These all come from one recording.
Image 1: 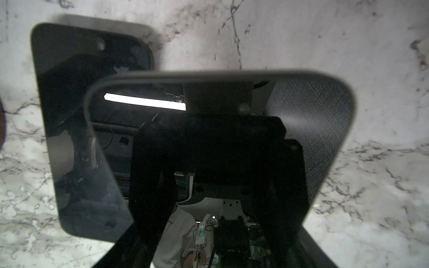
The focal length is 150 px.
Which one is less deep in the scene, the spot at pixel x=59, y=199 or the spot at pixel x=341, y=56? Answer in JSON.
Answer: {"value": "spot at pixel x=341, y=56"}
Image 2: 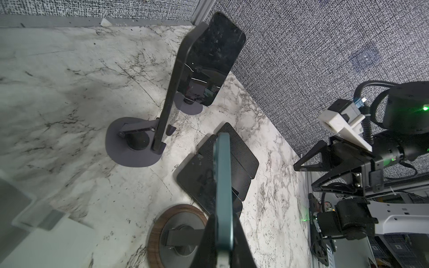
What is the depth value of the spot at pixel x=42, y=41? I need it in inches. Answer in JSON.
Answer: {"value_in": 8.6}
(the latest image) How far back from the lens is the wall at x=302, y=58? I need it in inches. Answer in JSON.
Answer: {"value_in": 21.4}
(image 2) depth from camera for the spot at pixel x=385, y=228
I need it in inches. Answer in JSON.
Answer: {"value_in": 14.6}
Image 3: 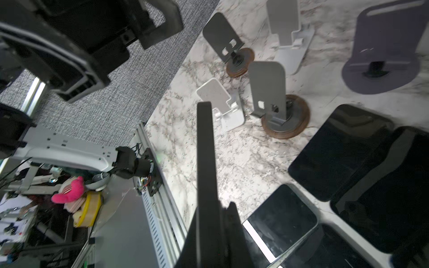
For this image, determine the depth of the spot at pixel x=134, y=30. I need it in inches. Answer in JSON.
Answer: {"value_in": 6.0}
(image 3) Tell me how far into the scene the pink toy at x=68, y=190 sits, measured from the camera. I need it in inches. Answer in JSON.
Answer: {"value_in": 28.6}
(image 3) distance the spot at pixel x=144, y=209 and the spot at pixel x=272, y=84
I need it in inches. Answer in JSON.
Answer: {"value_in": 21.8}
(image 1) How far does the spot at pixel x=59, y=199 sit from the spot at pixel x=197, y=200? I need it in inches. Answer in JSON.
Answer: {"value_in": 4.2}
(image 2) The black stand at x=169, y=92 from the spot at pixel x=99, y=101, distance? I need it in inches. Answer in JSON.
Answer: {"value_in": 6.8}
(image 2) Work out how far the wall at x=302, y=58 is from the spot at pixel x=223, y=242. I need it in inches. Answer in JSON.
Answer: {"value_in": 25.3}
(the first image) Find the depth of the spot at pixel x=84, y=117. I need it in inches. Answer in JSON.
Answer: {"value_in": 3.8}
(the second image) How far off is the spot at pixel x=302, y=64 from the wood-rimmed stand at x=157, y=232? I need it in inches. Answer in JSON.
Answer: {"value_in": 25.2}
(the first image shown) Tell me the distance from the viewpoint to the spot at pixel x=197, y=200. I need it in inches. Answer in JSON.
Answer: {"value_in": 3.9}
